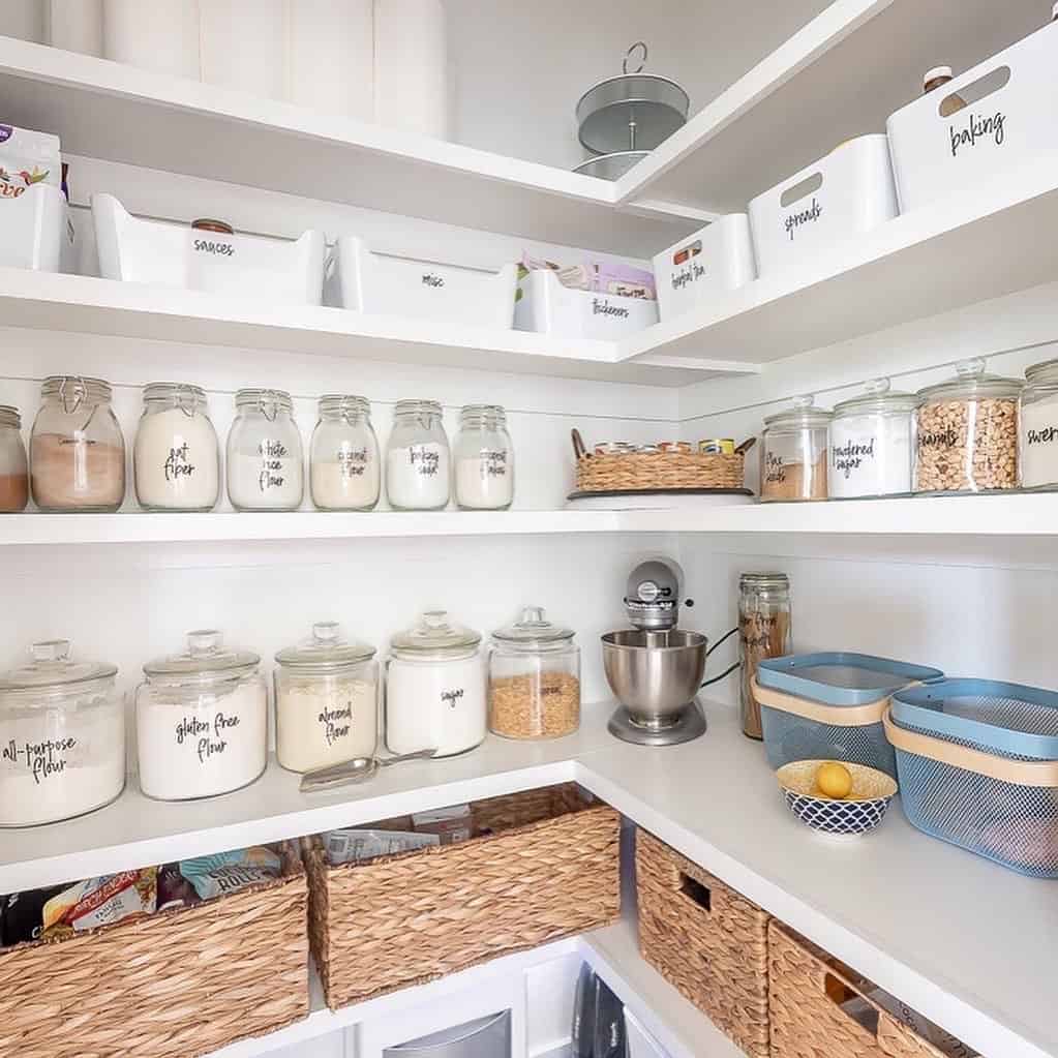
the white plastic storage bin at pixel (206,259) → the blue mesh bin with lid at pixel (832,706) length = 1.15 metres
closest between the stand mixer and the blue mesh bin with lid at pixel (832,706) = The blue mesh bin with lid
the blue mesh bin with lid at pixel (832,706) overall length = 0.28 metres
